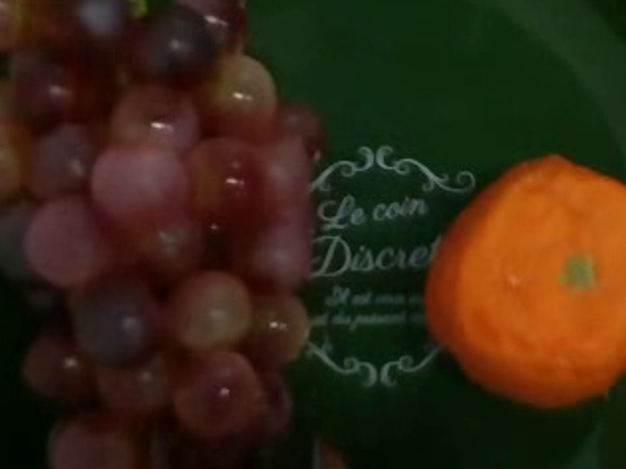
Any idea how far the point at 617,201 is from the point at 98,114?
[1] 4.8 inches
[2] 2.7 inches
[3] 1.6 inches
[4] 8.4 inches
[1] 4.8 inches
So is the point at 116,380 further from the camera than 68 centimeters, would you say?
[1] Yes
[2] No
[2] No
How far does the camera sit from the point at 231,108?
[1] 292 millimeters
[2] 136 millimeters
[1] 292 millimeters
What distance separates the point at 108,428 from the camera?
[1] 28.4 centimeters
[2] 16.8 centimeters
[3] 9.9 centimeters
[1] 28.4 centimeters
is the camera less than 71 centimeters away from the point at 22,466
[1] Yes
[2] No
[1] Yes
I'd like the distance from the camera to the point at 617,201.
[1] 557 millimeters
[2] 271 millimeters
[2] 271 millimeters
